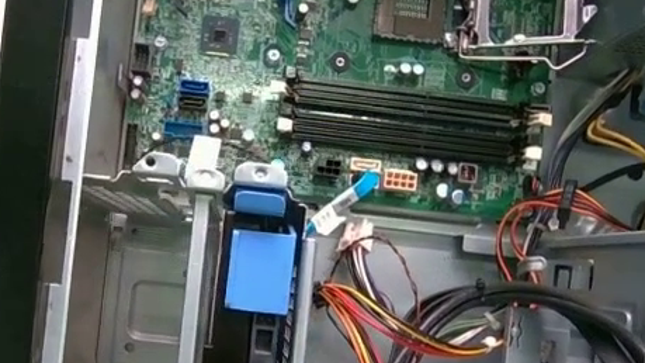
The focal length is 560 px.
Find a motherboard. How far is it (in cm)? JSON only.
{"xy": [297, 40], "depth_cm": 32.1}
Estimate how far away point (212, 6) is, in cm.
32.0
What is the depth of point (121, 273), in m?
0.33
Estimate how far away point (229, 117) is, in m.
0.32
